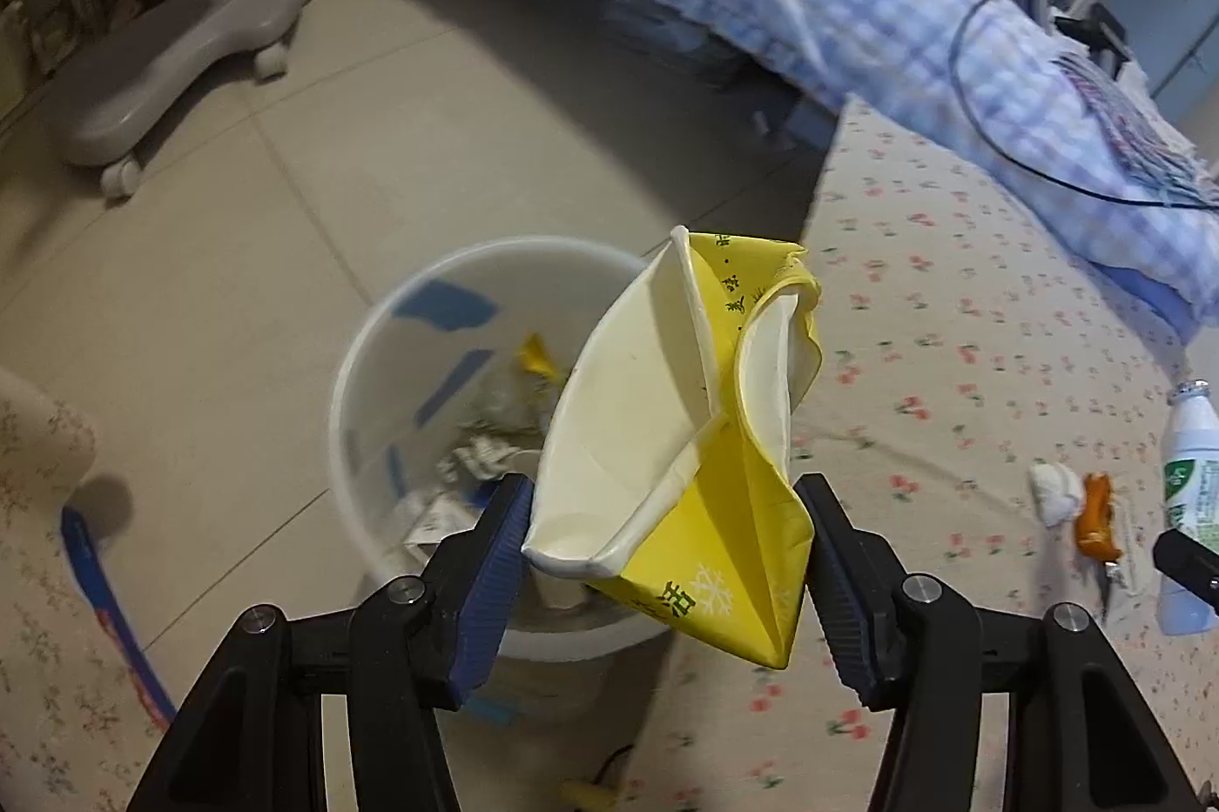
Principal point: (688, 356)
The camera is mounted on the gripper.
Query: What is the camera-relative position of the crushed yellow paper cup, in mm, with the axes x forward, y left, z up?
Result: (97, -3, -16)
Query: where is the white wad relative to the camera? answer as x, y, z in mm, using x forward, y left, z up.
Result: (241, -219, -78)
